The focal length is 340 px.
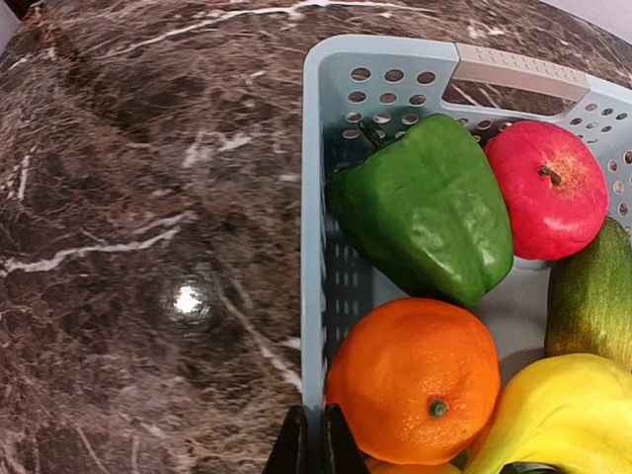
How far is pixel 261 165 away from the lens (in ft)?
0.648

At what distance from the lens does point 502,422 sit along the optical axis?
0.099 metres

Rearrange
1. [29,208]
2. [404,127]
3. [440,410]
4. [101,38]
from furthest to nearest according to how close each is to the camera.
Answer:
1. [101,38]
2. [29,208]
3. [404,127]
4. [440,410]

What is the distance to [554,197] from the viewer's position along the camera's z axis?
0.126 metres

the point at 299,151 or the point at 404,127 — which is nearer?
the point at 404,127

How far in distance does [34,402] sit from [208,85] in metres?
0.253

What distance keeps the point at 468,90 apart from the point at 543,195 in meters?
0.126

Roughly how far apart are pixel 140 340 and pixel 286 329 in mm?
86

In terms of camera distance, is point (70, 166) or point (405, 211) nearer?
point (405, 211)

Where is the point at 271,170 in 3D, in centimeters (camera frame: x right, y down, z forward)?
(-2.2, -4.0, 19.7)

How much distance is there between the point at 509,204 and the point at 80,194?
0.253 metres

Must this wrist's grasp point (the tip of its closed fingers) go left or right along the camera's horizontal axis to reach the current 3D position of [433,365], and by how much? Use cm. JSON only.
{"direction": "right", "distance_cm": 4.1}

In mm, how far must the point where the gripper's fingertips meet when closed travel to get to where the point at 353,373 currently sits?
26

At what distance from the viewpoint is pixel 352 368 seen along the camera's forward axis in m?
0.115

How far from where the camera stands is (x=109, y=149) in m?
0.201

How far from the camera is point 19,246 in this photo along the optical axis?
0.184 meters

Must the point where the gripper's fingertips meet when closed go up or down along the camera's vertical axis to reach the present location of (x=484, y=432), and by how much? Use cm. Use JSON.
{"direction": "down", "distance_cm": 1.9}

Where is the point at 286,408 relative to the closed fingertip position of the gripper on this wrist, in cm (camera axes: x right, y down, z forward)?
(-1.4, 3.7, 7.4)

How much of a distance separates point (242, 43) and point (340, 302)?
7.69 inches

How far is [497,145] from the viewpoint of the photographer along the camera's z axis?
141 millimetres

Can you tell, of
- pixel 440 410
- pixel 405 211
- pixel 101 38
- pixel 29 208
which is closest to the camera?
pixel 440 410

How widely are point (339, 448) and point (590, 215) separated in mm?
151

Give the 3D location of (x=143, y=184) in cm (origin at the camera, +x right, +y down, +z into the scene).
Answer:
(-10.3, -3.4, 19.5)

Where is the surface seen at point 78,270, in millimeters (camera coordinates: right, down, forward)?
(-146, 20, 182)

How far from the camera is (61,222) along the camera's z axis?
0.619ft

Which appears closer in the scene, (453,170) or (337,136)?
(453,170)

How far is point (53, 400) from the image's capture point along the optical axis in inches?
6.34
